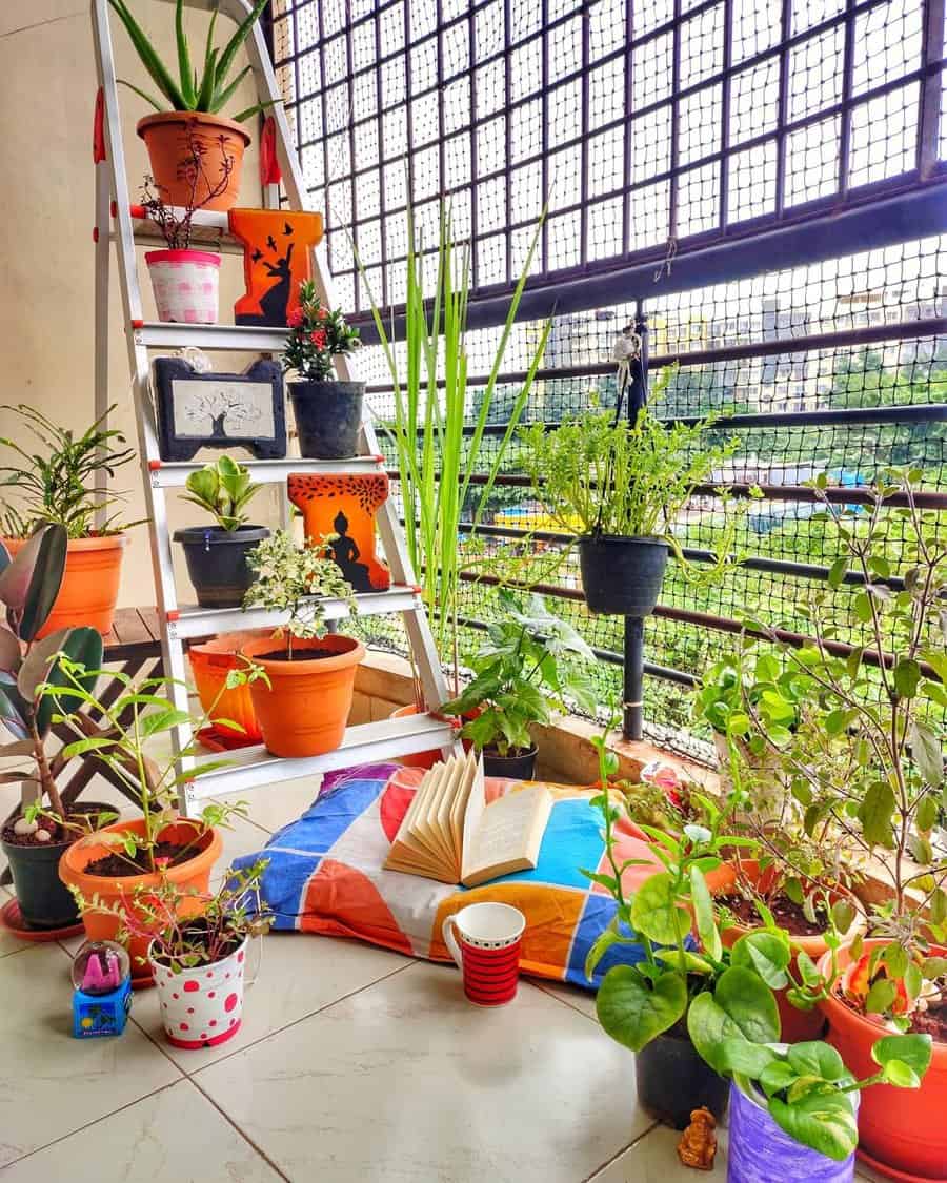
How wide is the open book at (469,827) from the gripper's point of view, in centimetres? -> 21.7cm
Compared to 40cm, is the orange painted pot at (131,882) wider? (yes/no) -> no
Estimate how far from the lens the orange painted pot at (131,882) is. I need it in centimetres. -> 136.7cm
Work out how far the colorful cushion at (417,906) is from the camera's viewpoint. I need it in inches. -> 58.9in
